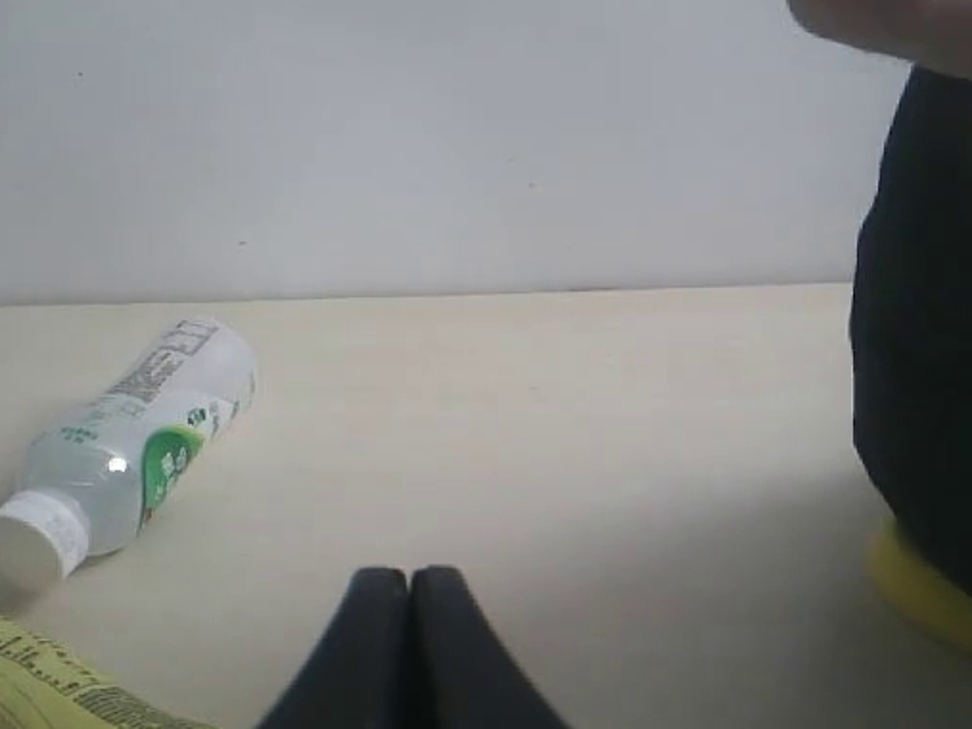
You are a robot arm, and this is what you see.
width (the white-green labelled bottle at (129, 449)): 2.4 inches
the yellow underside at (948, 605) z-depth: 15.1 inches
